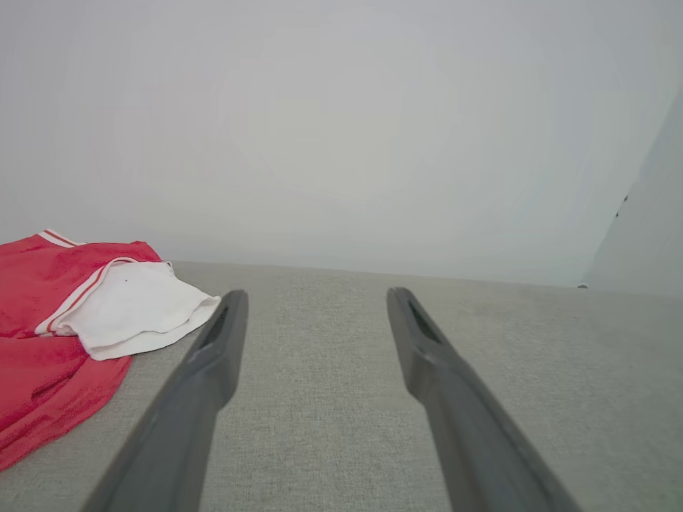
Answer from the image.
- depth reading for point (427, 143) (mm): 615
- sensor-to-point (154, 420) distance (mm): 61
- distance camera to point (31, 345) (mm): 253
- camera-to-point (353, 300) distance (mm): 421
